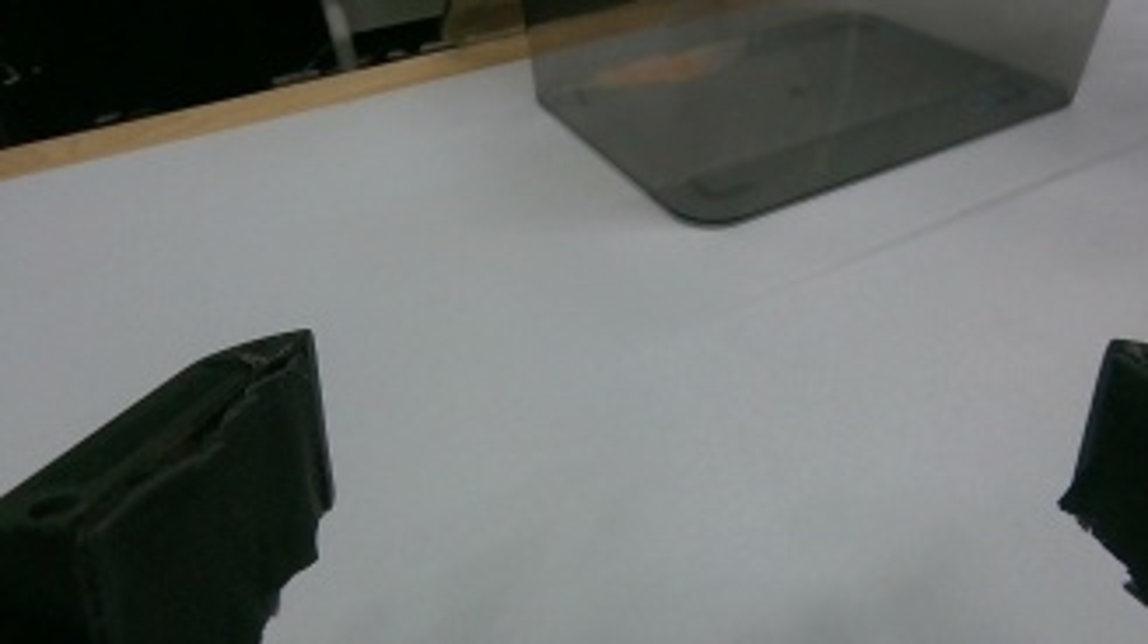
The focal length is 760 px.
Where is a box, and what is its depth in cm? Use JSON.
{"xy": [775, 50], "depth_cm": 25.8}
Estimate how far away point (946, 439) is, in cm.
21.0
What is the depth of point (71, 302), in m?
0.27
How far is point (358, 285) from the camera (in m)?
0.28
